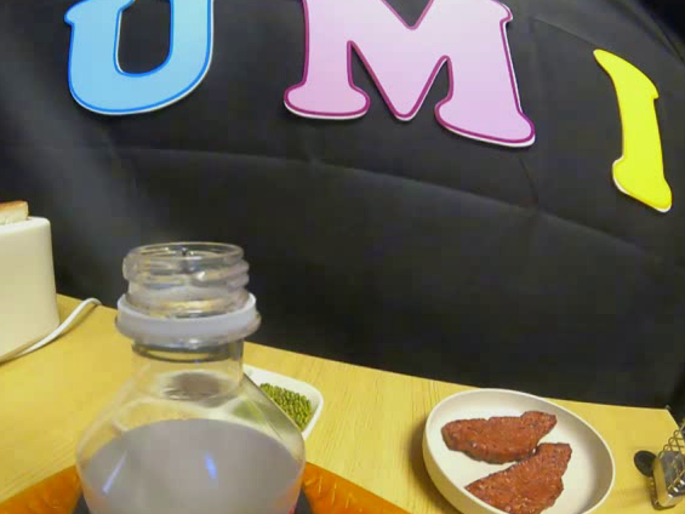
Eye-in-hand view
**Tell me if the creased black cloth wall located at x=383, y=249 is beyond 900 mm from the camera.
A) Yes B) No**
B

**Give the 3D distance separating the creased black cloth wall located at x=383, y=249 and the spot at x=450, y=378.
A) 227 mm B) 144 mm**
A

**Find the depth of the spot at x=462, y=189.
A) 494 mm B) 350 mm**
A

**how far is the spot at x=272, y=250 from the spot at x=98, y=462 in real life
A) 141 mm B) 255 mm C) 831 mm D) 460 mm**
D

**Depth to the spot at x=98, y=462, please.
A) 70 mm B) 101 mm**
A

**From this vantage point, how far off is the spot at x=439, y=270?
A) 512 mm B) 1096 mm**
A

